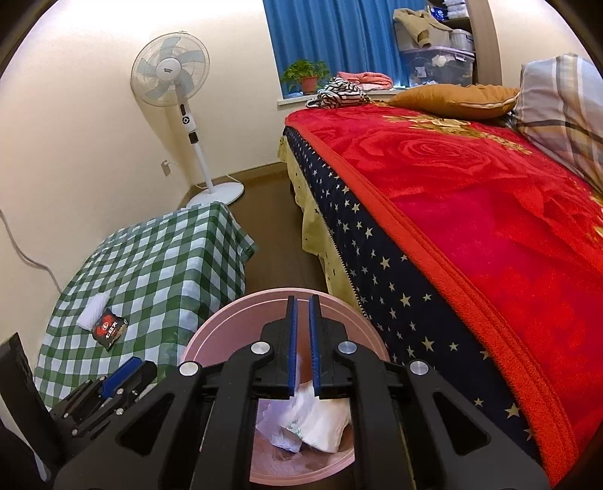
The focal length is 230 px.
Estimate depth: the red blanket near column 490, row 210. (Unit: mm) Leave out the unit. 154
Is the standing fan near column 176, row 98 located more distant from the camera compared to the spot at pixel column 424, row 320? yep
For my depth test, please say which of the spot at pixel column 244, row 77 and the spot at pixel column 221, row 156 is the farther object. spot at pixel column 221, row 156
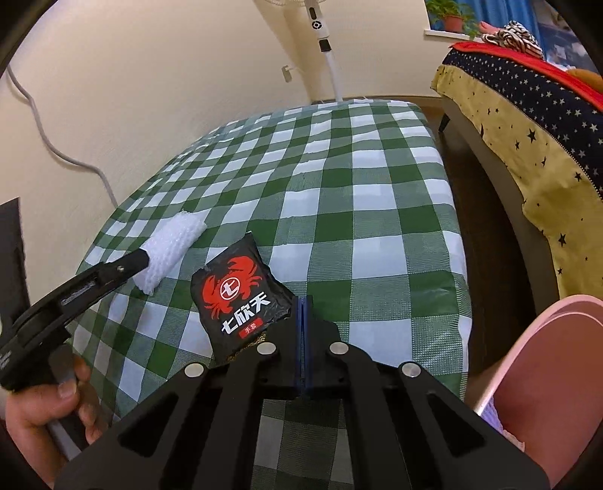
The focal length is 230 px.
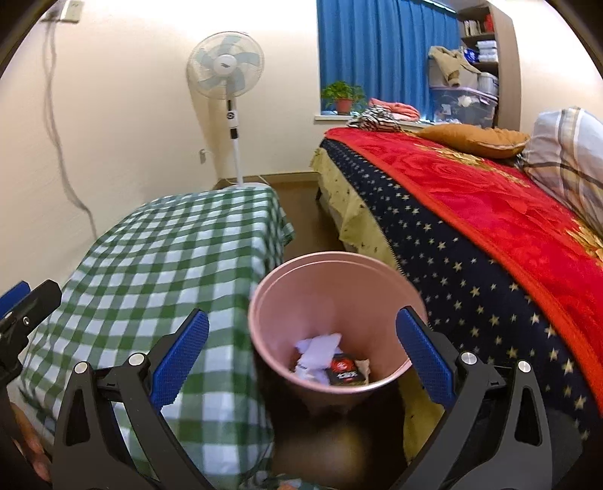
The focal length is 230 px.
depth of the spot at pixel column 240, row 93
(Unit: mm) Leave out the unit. 1127
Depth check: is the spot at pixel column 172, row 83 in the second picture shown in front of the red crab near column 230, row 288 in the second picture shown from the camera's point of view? nope
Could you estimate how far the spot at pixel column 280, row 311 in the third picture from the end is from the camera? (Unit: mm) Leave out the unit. 327
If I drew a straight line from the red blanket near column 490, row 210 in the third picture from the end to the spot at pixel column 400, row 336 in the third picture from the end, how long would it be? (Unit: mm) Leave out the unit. 140
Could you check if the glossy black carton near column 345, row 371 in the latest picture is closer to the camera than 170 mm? nope
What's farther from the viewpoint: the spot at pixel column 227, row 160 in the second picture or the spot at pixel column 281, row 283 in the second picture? spot at pixel column 227, row 160 in the second picture
